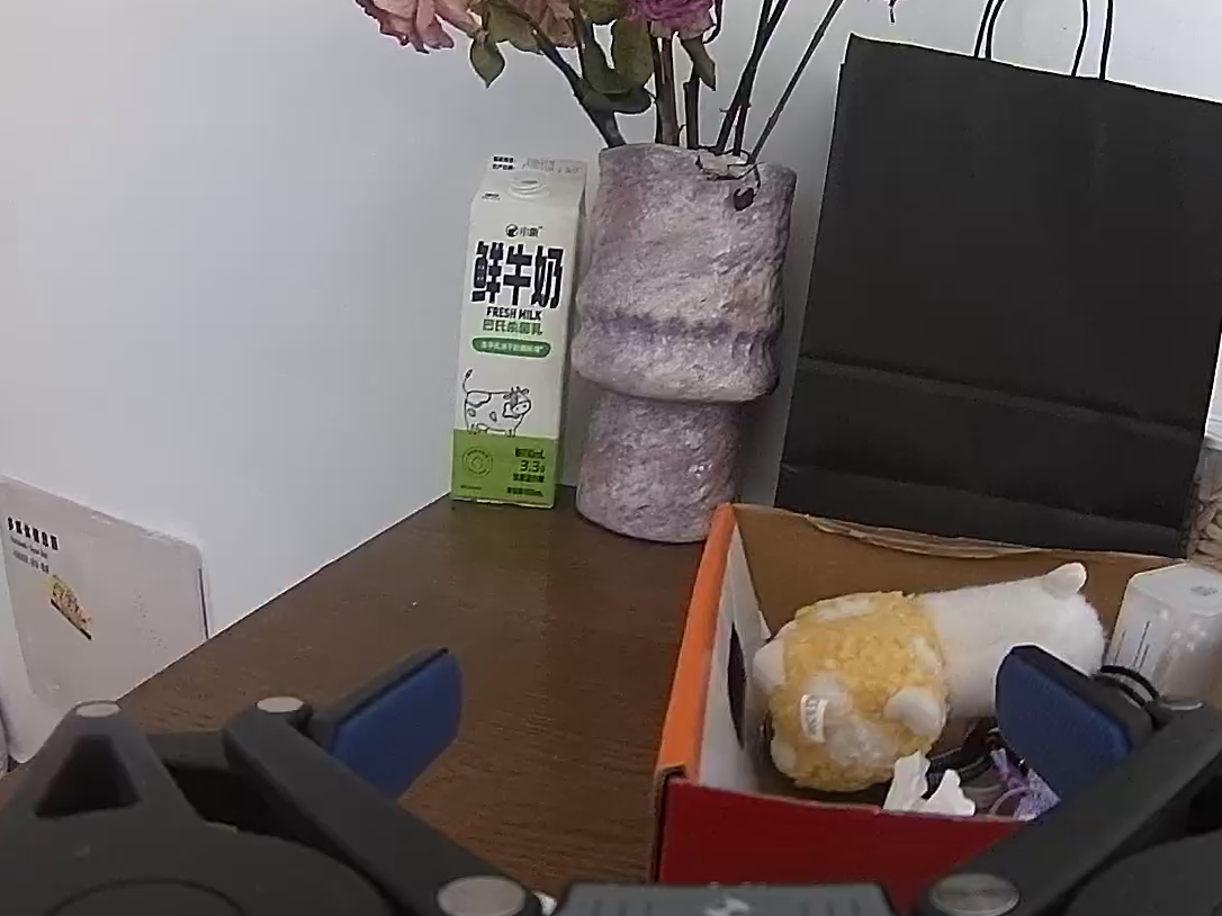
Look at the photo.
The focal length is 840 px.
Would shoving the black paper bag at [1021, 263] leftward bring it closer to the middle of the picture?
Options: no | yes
yes

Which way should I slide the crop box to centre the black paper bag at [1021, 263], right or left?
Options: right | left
right

